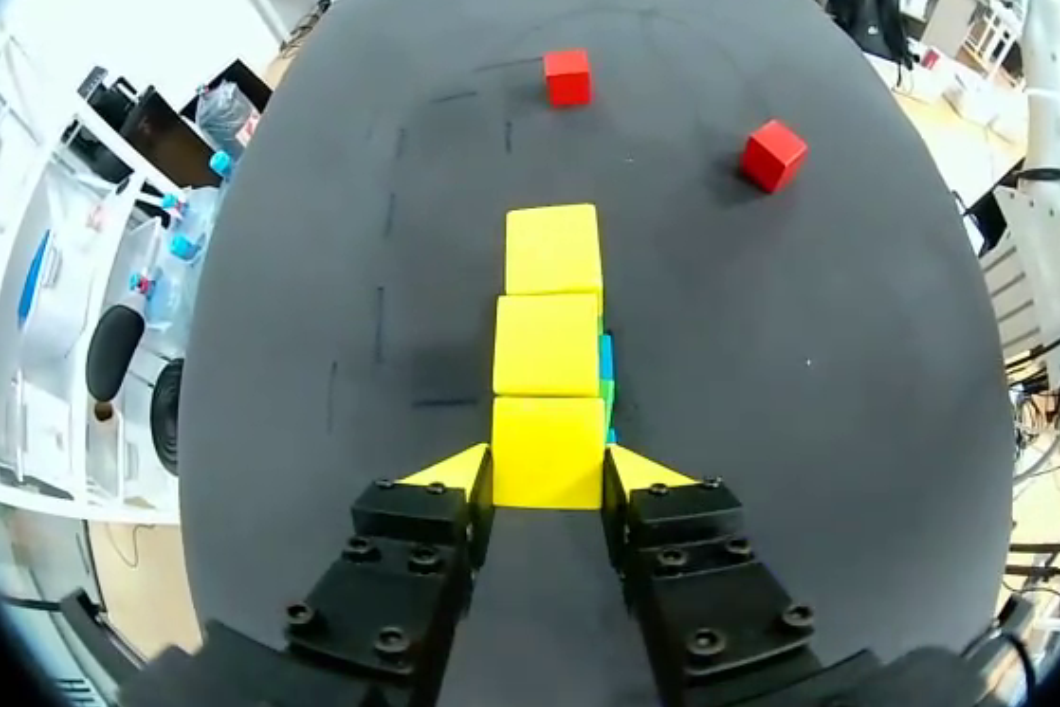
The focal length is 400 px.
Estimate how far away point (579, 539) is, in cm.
17.0
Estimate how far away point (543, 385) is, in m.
0.10
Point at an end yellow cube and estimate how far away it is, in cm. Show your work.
Location: (550, 241)
Opposite edges: (507, 258), (600, 258)
Span in the image = 600 - 507 = 93 px
Real span ≈ 3.0 cm
Depth = focal length × real span / span in the image = 400 × 3.0 / 93 = 12.9 cm
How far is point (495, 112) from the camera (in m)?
0.28
